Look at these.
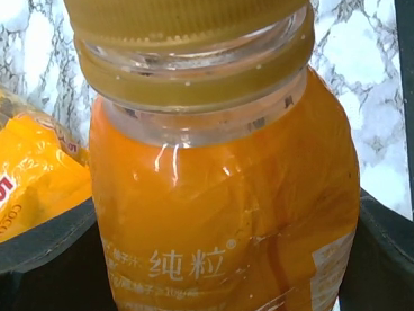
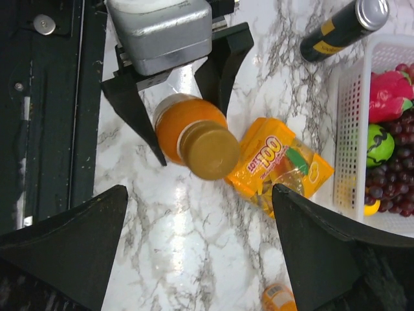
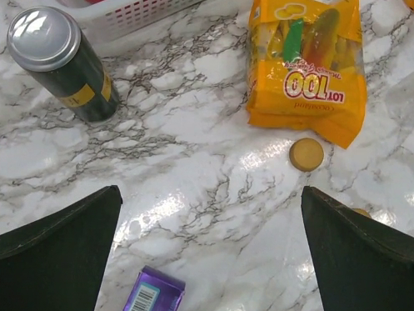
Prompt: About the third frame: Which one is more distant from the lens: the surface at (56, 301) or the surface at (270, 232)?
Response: surface at (270, 232)

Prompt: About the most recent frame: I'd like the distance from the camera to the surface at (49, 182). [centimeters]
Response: 37.6

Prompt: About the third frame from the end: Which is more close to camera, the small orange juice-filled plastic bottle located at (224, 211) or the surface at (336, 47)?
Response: small orange juice-filled plastic bottle located at (224, 211)

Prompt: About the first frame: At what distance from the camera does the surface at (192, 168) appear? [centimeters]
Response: 7.1

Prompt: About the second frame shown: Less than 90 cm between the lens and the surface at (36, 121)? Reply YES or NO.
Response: YES

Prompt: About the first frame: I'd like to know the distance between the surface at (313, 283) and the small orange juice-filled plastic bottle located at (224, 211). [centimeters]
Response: 3.4

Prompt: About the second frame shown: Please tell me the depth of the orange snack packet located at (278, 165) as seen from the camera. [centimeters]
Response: 40.8

